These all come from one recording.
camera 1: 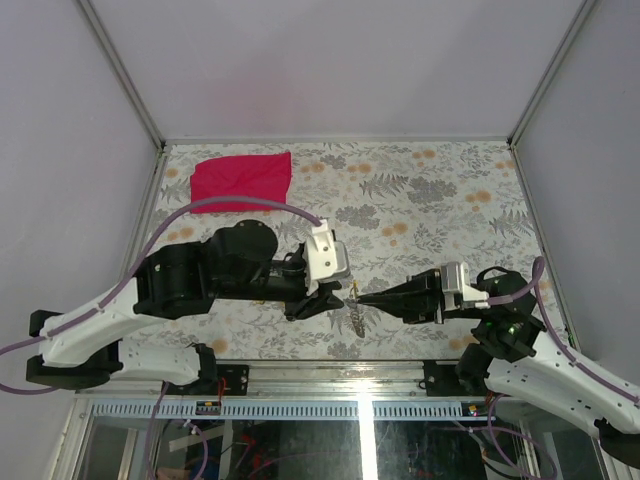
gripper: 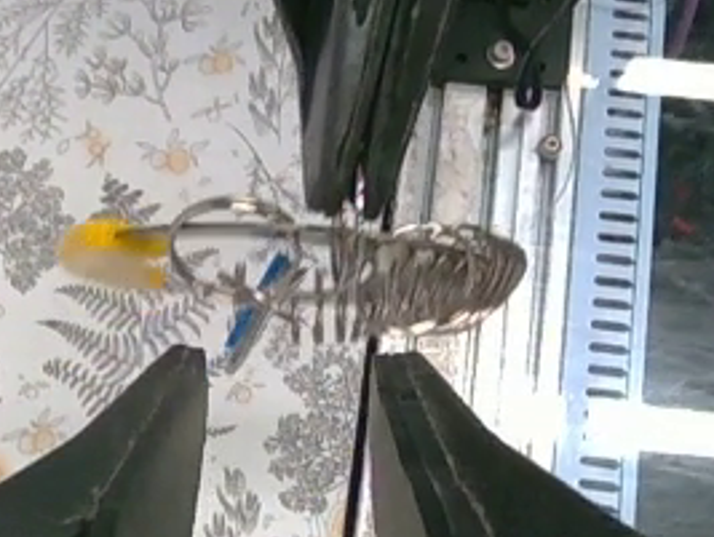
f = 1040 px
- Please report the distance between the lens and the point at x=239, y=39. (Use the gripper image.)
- 549 millimetres
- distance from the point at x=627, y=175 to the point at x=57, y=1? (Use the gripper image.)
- 315 millimetres
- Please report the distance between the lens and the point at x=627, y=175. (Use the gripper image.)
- 535 millimetres
